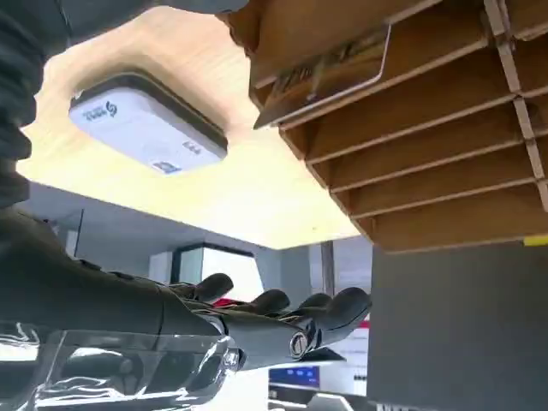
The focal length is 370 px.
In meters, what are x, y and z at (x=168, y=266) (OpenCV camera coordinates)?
(-1.179, 0.684, 4.140)

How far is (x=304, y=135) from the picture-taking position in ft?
0.662

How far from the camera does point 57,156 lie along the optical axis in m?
0.412

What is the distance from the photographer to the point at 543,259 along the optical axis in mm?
292

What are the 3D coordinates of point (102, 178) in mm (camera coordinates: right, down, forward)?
(-217, -34, 470)

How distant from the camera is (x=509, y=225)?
0.194 metres

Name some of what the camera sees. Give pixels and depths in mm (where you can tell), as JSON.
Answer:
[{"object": "white-faced sensor", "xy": [142, 124], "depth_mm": 298}, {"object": "card", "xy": [326, 74], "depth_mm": 143}, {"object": "box", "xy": [462, 163]}]

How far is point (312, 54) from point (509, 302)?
0.264 metres

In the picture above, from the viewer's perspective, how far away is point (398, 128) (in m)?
0.170

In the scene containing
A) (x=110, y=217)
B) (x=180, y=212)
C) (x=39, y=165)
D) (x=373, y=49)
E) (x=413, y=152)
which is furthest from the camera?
(x=110, y=217)

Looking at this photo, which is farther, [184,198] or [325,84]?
[184,198]

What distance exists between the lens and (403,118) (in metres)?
0.171

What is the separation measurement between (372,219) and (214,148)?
6.58 inches

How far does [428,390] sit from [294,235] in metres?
0.442

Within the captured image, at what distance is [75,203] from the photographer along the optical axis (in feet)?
9.209

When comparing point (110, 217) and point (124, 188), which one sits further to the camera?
point (110, 217)

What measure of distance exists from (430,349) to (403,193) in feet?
0.579

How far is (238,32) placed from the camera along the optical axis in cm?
17.4
